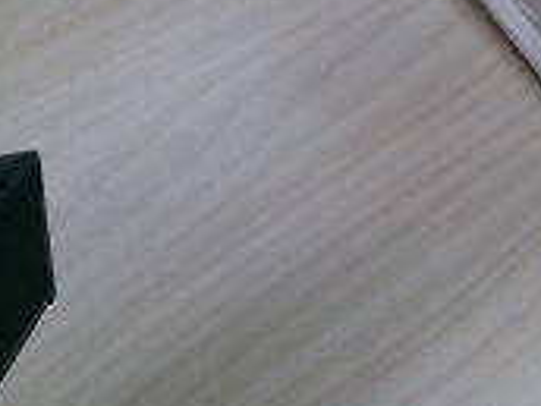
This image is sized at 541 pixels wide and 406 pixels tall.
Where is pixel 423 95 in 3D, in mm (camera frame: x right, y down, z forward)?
(53, -37, 232)

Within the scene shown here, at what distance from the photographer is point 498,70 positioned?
24.0cm

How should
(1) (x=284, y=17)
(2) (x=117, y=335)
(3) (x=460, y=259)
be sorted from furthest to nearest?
(1) (x=284, y=17) > (3) (x=460, y=259) > (2) (x=117, y=335)

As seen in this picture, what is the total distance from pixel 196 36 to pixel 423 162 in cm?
8.7

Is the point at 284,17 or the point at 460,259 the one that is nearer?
the point at 460,259

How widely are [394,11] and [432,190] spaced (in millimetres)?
70

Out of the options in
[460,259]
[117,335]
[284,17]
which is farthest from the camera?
[284,17]

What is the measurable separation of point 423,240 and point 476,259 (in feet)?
0.06

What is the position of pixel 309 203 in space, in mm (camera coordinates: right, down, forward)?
(12, 0, 212)

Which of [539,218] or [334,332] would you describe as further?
[539,218]

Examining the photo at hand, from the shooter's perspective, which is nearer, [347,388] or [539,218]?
[347,388]

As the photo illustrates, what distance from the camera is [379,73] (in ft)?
0.76

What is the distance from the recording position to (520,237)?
0.714 ft

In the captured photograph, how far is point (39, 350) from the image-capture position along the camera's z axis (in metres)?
0.19

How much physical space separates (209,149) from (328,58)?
0.05 metres

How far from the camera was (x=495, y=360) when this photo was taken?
202 millimetres

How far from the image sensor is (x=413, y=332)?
20.2cm

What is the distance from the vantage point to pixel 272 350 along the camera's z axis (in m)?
0.20

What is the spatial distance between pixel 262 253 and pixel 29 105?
8.6 cm

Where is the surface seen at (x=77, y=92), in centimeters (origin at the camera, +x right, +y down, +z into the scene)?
(-6.1, -3.5, 21.6)

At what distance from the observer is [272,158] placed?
0.709ft

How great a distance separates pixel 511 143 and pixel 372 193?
2.13 inches

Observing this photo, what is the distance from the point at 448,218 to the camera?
21.7cm
